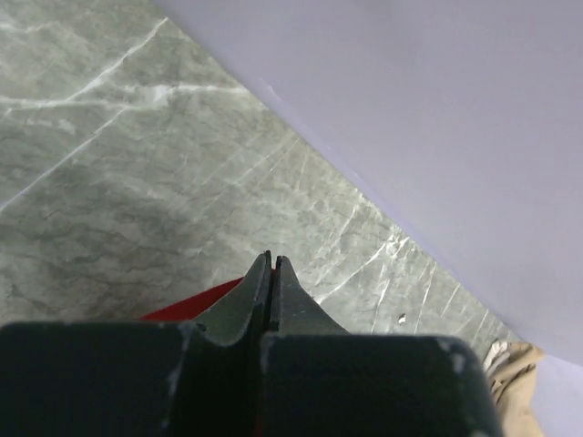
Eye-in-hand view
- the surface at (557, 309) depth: 0.449 m
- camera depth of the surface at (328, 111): 0.248 m
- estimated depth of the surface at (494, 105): 0.173 m
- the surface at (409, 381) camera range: 0.031 m
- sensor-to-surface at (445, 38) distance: 0.149 m
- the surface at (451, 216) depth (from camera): 0.320 m
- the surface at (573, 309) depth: 0.424 m
